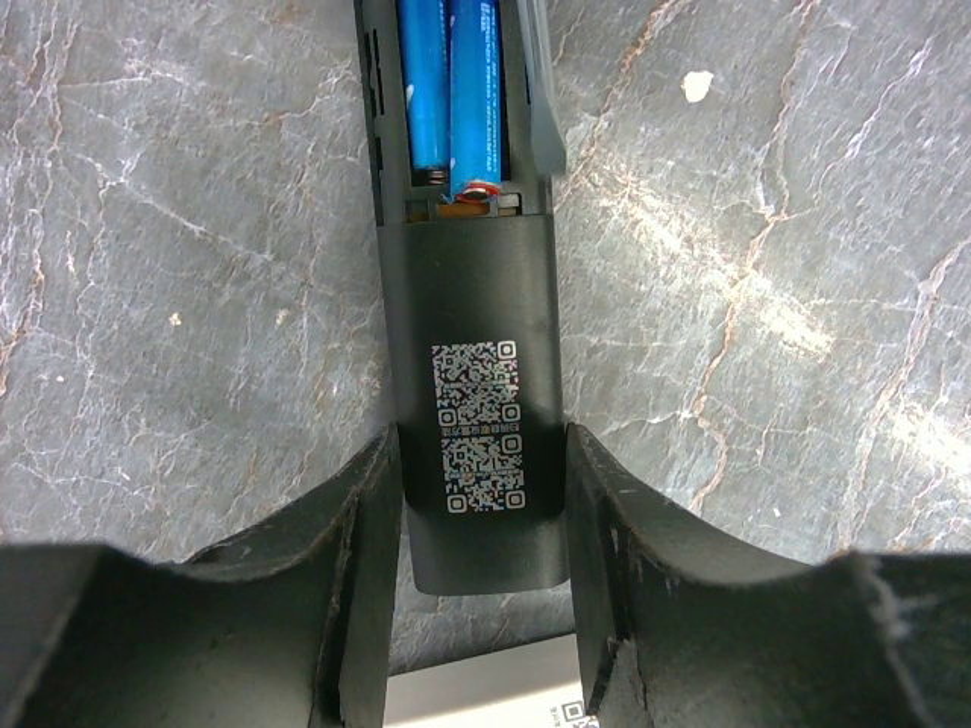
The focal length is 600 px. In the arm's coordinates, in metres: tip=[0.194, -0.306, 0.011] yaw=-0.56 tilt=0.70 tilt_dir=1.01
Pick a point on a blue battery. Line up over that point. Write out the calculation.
Blue battery: at (477, 125)
Where the gripper would land: (485, 443)
Gap right in the image ≈ -0.001 m
Gap up in the image ≈ 0.073 m
Image right, in the arm's axes = (cos(yaw), sin(yaw)) = (cos(-0.56), sin(-0.56)) = (0.847, -0.531)
Image up, in the arm's axes = (-sin(yaw), cos(yaw)) = (0.531, 0.847)
Move = gap right · image right + gap up · image up = -0.001 · (0.847, -0.531) + 0.073 · (0.531, 0.847) = (0.038, 0.062) m
New position = tip + move = (0.194, -0.306) + (0.038, 0.062) = (0.232, -0.244) m
Distance to move = √(0.038² + 0.062²) = 0.073 m
Already lined up (within 0.02 m)? 0.073 ≥ 0.02, so no
